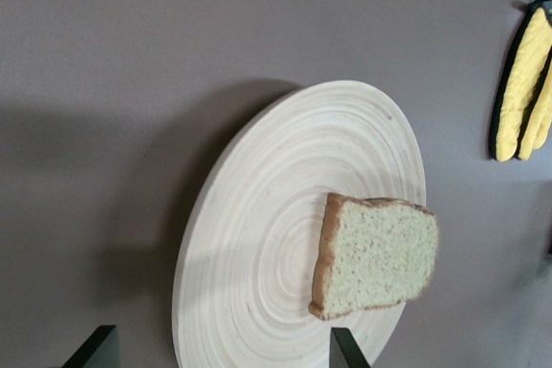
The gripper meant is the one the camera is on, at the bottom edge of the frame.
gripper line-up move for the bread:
right: 14 cm and up: 1 cm
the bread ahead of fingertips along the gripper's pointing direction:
20 cm
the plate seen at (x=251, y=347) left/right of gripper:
right
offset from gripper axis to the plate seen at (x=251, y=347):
right: 1 cm and down: 6 cm
